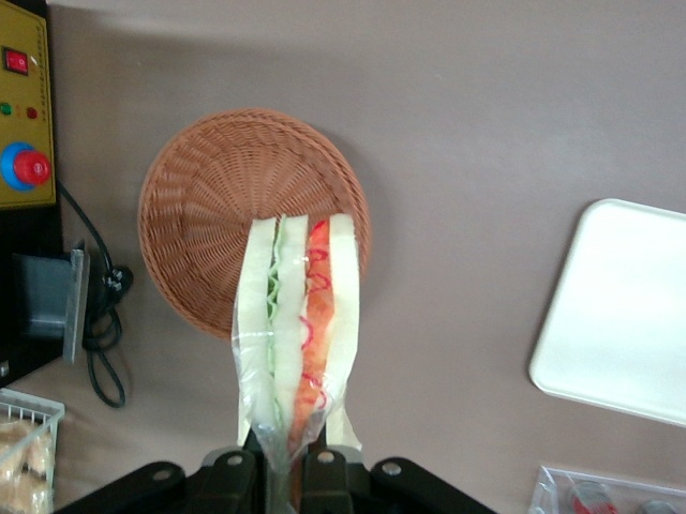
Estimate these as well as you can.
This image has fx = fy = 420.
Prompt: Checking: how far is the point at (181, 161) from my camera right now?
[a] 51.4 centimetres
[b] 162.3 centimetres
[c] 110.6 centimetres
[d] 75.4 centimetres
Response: [a]

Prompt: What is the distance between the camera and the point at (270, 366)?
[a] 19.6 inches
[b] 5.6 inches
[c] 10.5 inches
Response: [b]

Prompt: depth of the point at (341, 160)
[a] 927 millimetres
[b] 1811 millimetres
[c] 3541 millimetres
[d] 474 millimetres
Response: [d]

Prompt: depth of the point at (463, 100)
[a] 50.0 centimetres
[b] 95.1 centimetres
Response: [a]

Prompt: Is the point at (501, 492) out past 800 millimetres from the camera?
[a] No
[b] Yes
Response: [a]

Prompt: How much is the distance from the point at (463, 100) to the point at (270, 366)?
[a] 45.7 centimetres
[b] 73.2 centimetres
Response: [a]

